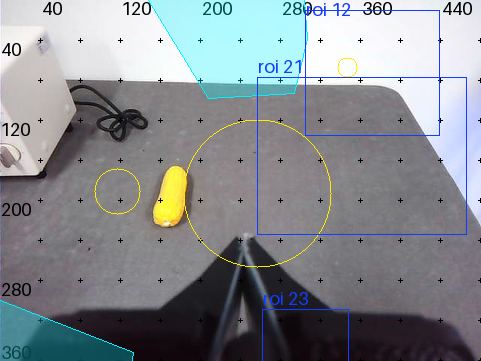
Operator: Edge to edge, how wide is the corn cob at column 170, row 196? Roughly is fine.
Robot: 4 centimeters wide.
